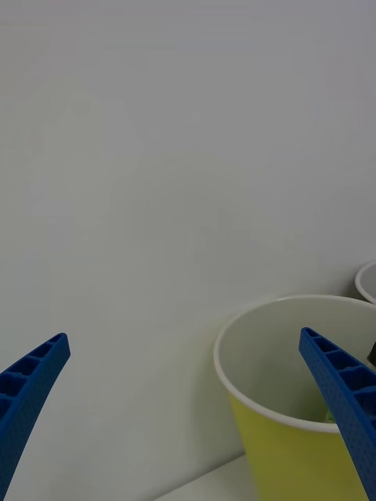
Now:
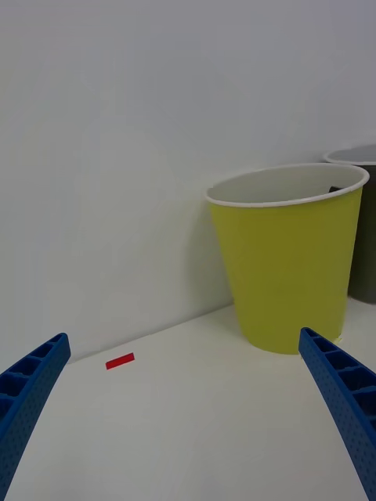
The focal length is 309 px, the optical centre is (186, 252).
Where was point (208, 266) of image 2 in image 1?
[215, 415]
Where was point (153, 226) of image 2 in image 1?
[146, 381]
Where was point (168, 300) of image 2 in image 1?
[164, 461]
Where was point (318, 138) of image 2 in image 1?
[344, 258]
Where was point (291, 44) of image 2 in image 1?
[312, 161]
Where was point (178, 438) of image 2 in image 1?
out of view
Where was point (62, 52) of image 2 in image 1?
[27, 194]
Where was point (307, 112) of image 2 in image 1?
[331, 232]
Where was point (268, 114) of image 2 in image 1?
[286, 240]
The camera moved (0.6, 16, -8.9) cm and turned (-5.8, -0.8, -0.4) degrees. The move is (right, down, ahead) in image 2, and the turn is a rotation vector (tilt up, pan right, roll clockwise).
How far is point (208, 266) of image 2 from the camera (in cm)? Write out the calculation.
Match in image 1: (215, 415)
Lens distortion: small
Without the rotation = (215, 415) rotated by (5.8, 0.8, 0.4) degrees = (217, 377)
Disparity in y = 377 - 266 = 111 px
Pixels from centre = 377 - 252 = 125 px
Depth = (focal length * move down - pixels from centre * move ahead) / disparity = (309 * 16 - 125 * (-8.9)) / 111 = (4944 - (-1112.5)) / 111 = 6056.5 / 111 = 54.6 cm
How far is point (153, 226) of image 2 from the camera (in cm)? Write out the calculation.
Match in image 1: (146, 381)
Lens distortion: small
Without the rotation = (146, 381) rotated by (5.8, 0.8, 0.4) degrees = (151, 345)
Disparity in y = 345 - 226 = 119 px
Pixels from centre = 345 - 252 = 93 px
Depth = (focal length * move down - pixels from centre * move ahead) / disparity = (309 * 16 - 93 * (-8.9)) / 119 = (4944 - (-827.7)) / 119 = 5771.7 / 119 = 48.5 cm
